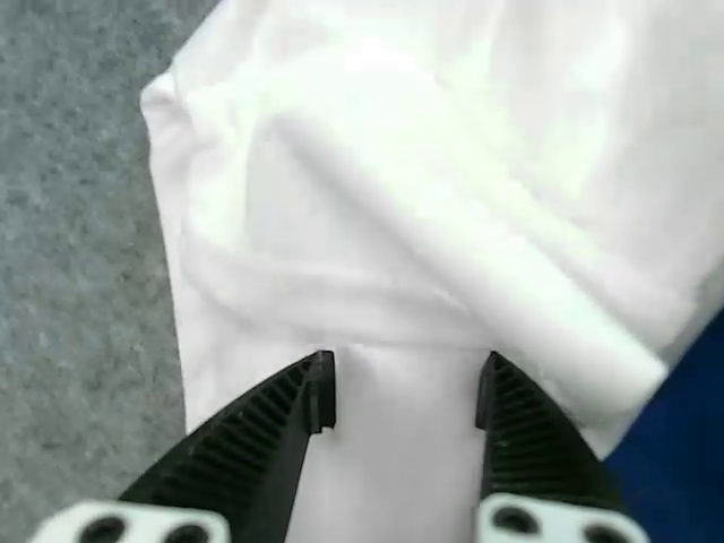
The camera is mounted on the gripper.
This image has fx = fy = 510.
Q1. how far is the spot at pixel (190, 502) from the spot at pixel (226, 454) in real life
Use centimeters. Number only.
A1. 1.1

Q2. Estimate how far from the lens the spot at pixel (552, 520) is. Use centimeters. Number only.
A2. 7.2

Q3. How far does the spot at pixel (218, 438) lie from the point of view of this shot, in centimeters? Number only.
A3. 9.3

